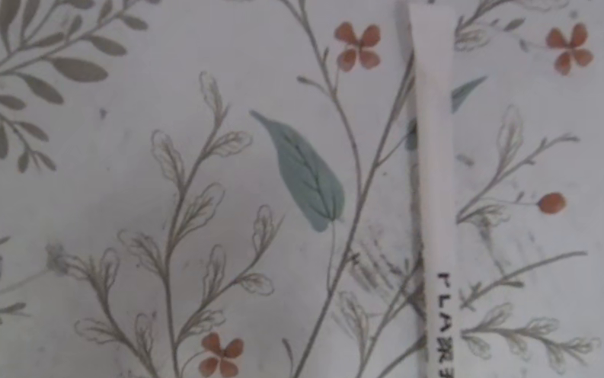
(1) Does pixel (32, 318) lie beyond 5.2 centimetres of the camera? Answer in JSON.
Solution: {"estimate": true}
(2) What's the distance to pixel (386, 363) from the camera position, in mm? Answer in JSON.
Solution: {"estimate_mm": 141}
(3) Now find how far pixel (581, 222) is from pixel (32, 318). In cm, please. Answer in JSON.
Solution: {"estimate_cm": 15.6}
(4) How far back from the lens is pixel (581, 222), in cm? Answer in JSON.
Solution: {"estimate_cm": 15.8}
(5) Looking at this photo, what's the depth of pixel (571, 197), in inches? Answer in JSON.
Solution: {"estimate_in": 6.2}
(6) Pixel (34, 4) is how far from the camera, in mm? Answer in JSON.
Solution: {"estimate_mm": 136}
